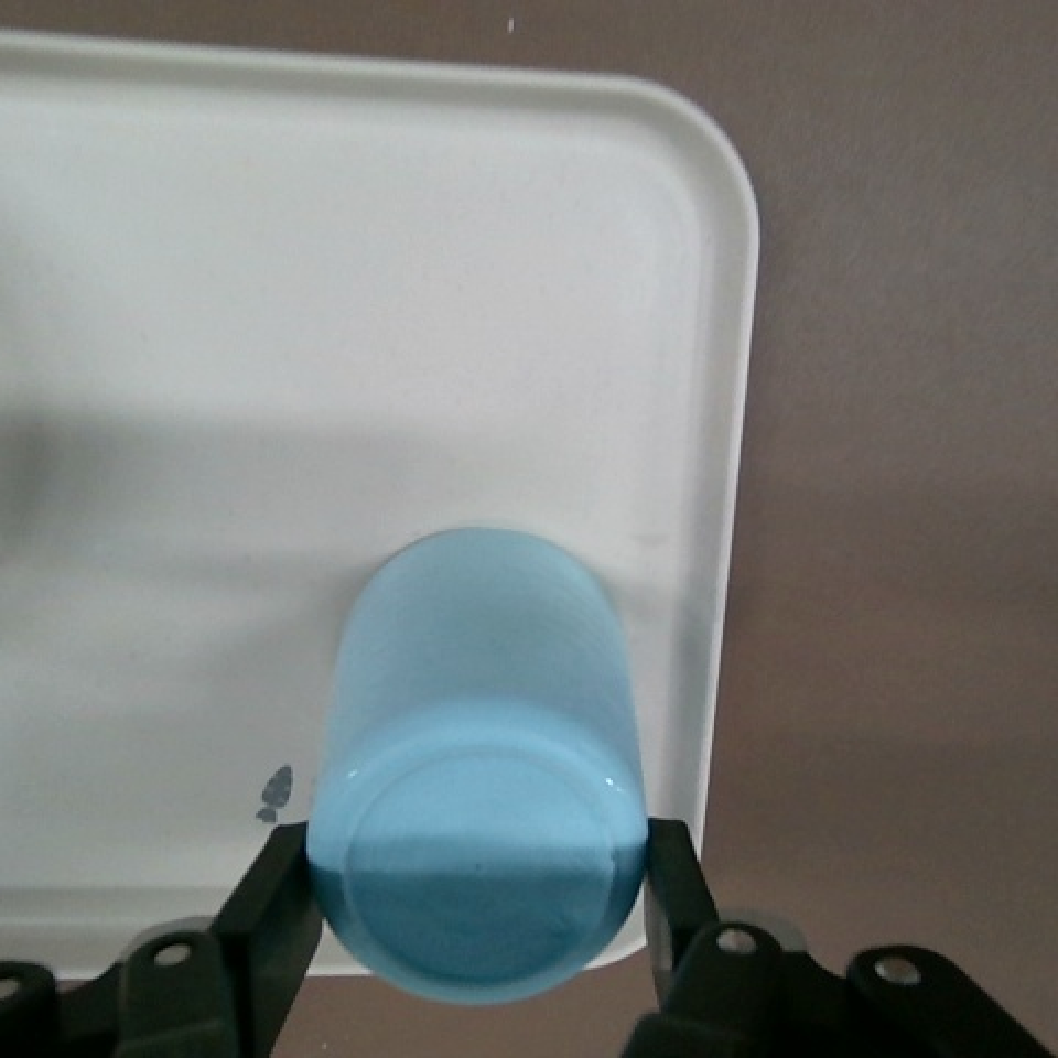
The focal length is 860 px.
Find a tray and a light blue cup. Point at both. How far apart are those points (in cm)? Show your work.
Tray: at (212, 325), depth ≈ 19.4 cm
Light blue cup: at (477, 825), depth ≈ 13.6 cm
Offset in the image plane ≈ 11.4 cm
Depth offset = 19.4 - 13.6 = 5.8 cm
Total distance = √(offset in the image plane² + depth offset²) = √(11.4² + 5.8²) = 12.8 cm
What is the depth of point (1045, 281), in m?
0.208
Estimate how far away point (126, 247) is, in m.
0.189
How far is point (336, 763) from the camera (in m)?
0.140
